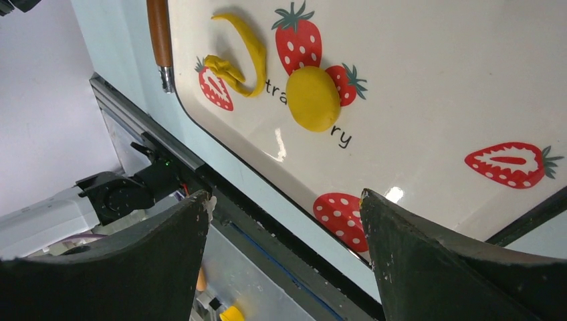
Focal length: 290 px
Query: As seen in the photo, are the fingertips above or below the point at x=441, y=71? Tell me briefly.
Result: The fingertips appear below the point at x=441, y=71 in the photo.
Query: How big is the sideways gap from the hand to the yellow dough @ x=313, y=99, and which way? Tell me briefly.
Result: For the yellow dough @ x=313, y=99: 2.3cm right.
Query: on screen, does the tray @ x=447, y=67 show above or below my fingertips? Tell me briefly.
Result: In the frame, the tray @ x=447, y=67 is above the fingertips.
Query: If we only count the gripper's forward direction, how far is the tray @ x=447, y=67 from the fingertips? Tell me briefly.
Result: Roughly 6.6cm ahead of the tips.
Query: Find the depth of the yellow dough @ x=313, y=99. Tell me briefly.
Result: 22.9cm.
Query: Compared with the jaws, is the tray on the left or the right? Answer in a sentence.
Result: It's right for the tray.
